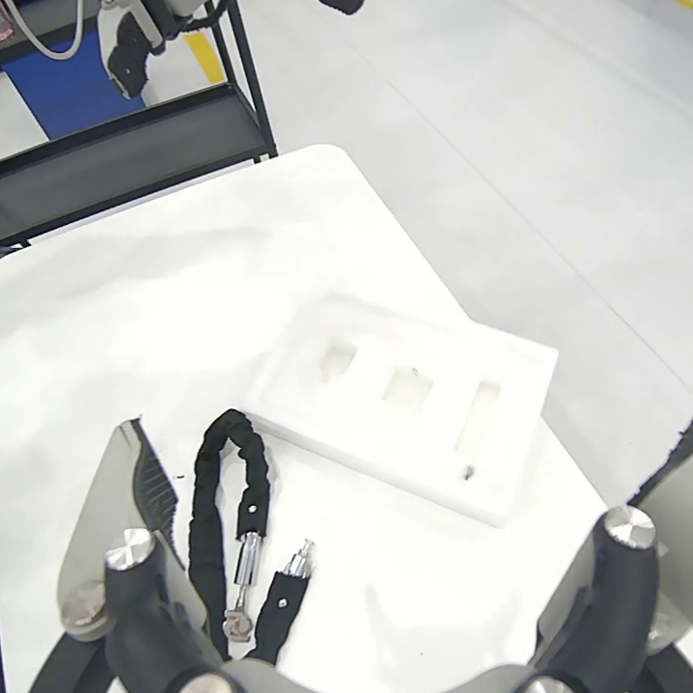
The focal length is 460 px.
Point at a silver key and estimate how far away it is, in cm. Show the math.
Position in the image: (239, 626)
Edge pixels: (237, 641), (247, 533)
Size in the image = √((247 − 237)² + (641 − 533)²) = 108 px
Actual size ≈ 9.7 cm
Depth = focal length × actual size ÷ size in the image = 460 × 9.7 ÷ 108 = 41.3 cm
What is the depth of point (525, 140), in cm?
171.8
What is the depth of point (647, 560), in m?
0.074
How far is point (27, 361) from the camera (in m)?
0.575
